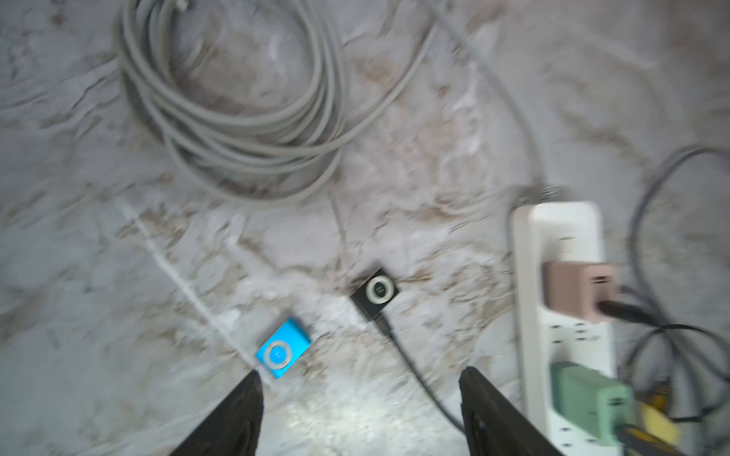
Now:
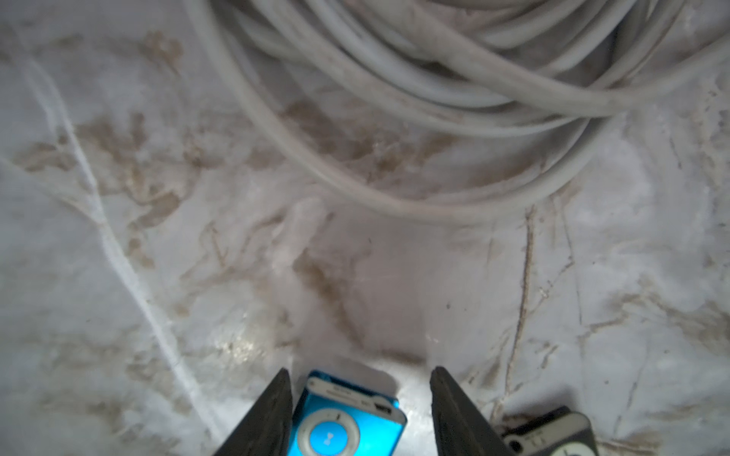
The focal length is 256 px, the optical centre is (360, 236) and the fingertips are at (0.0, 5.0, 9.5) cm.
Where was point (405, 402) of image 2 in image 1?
[305, 287]
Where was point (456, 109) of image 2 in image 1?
[278, 165]
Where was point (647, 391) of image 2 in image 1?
[414, 250]
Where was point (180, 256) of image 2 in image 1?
[188, 253]
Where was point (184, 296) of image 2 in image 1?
[193, 270]
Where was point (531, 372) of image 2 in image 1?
[356, 257]
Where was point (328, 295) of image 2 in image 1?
[255, 250]
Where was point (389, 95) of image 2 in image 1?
[252, 168]
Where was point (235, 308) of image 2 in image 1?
[217, 268]
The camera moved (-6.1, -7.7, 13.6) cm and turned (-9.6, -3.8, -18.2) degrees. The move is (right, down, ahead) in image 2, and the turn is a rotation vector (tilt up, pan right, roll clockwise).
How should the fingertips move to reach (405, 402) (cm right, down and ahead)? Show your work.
Match in image 1: (305, 287)
Lens distortion: small
With the camera's turn undone = (305, 287) rotated by (9.6, 3.8, 18.2) degrees = (317, 227)
Parallax in y = 227 − 402 = -175 px
Pixels from centre = 227 − 236 = -9 px
Depth = (focal length × move down − pixels from centre × move ahead) ÷ parallax = (256 × (-7.7) − (-9) × 13.6) ÷ (-175) = (-1971.2 − (-122.4)) ÷ (-175) = -1848.8 ÷ (-175) = 10.6 cm
Right of the camera ≈ 1.9 cm
Down from the camera ≈ 6.4 cm
Offset = (right, down, depth) − fingertips = (1.9, 6.4, 10.6) − (0.0, 5.0, 9.5) = (1.9, 1.4, 1.1) cm
Between the fingers? maybe
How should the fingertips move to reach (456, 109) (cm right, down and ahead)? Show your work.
Match in image 1: (278, 165)
Lens distortion: small
With the camera's turn undone = (278, 165) rotated by (9.6, 3.8, 18.2) degrees = (325, 97)
Parallax in x = 325 − 456 = -131 px
Pixels from centre = 325 − 360 = -35 px
Depth = (focal length × move right − pixels from centre × move ahead) ÷ parallax = (256 × (-6.1) − (-35) × 13.6) ÷ (-131) = (-1561.6 − (-476)) ÷ (-131) = -1085.6 ÷ (-131) = 8.3 cm
Right of the camera ≈ 3.1 cm
Down from the camera ≈ -3.9 cm
Offset = (right, down, depth) − fingertips = (3.1, -3.9, 8.3) − (0.0, 5.0, 9.5) = (3.1, -8.9, -1.2) cm
Between the fingers? no
